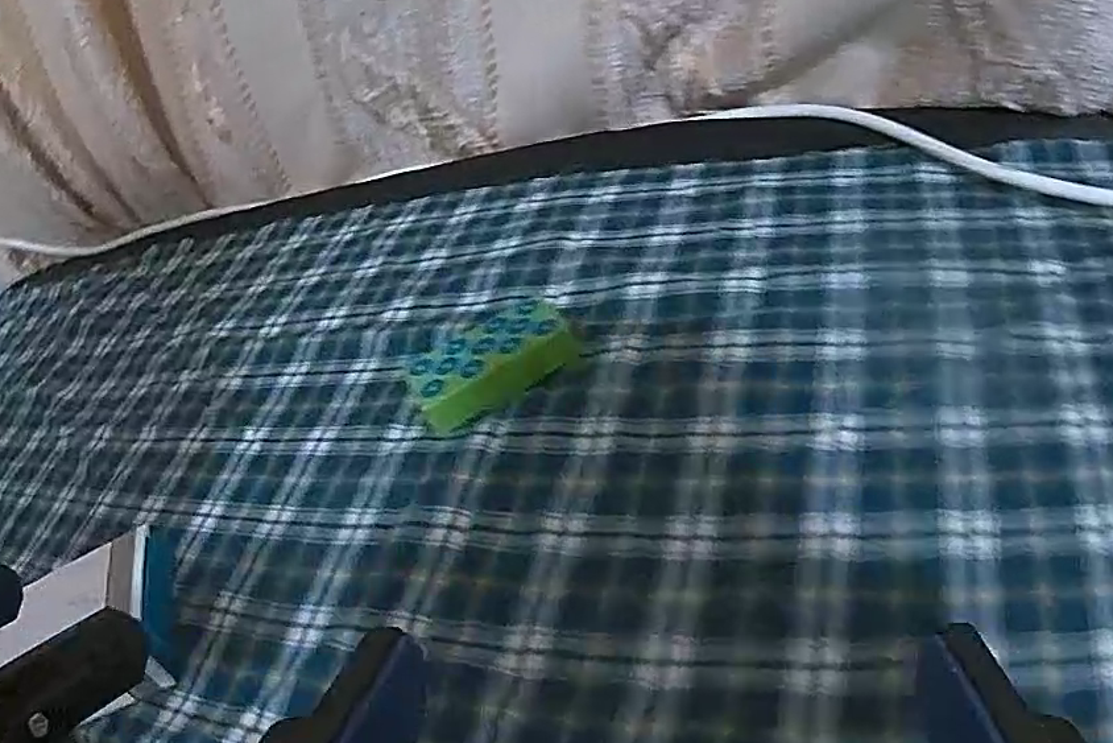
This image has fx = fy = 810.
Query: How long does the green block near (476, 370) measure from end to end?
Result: approximately 6.0 cm
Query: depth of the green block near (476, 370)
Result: approximately 27.7 cm
